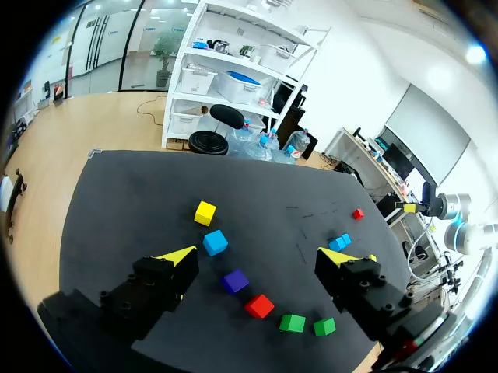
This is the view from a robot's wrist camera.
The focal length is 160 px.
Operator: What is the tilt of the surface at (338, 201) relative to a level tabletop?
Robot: roughly 0 deg
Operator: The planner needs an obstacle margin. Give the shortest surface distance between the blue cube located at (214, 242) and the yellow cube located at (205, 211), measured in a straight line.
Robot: roughly 2.3 cm
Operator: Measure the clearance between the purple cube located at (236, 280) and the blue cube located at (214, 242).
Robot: roughly 4.0 cm
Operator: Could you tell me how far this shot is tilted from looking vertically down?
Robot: roughly 49 deg
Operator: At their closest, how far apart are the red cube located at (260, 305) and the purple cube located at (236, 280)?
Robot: roughly 2.5 cm
